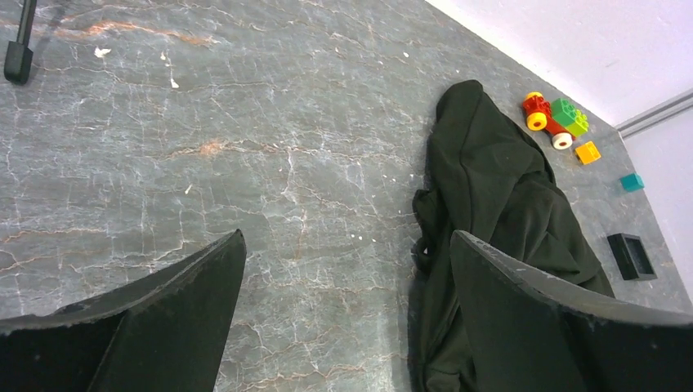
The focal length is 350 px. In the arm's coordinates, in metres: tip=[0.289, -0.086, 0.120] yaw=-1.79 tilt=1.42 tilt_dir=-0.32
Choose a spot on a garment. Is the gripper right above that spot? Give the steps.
Garment: pixel (494, 196)
Spot straight below the gripper: (262, 296)
Error right in the picture ≈ 0.210 m
Error up in the picture ≈ 0.113 m
Picture right, in the arm's axes = (cos(yaw), sin(yaw)) = (cos(-1.79), sin(-1.79)) = (-0.217, -0.976)
Picture up, in the arm's axes = (-sin(yaw), cos(yaw)) = (0.976, -0.217)
Move = error right × picture right + error up × picture up = 0.210 × (-0.217, -0.976) + 0.113 × (0.976, -0.217) = (0.065, -0.229) m
New position = tip + move = (0.289, -0.086) + (0.065, -0.229) = (0.354, -0.315) m
Length of the move = √(0.065² + (-0.229)²) = 0.238 m
Lined up (within 0.02 m)? 0.238 ≥ 0.02, so no
